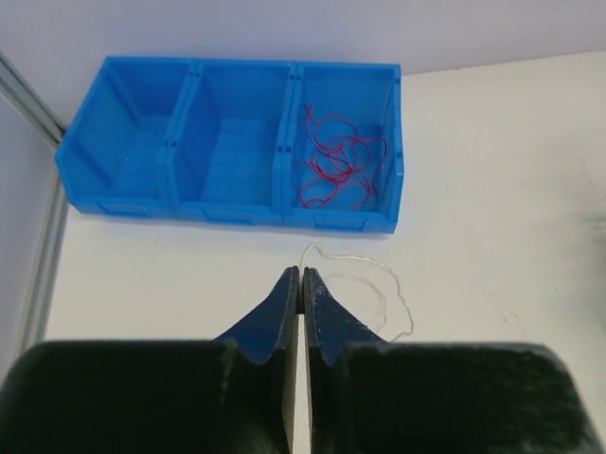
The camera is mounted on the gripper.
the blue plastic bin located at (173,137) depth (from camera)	48.9 centimeters
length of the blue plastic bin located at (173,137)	45.0 centimeters
